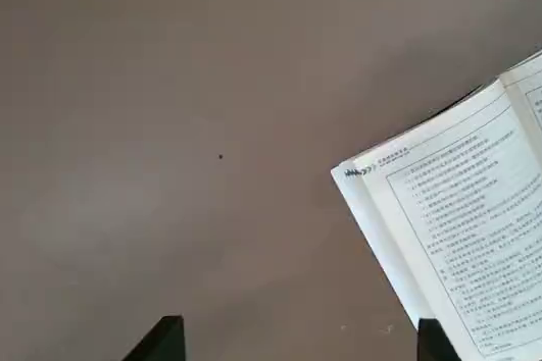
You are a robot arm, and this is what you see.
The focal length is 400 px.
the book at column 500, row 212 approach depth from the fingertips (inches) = 6.8
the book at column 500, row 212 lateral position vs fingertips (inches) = 5.9 right
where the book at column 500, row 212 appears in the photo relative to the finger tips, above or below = above
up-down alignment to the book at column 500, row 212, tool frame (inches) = 0.6 up
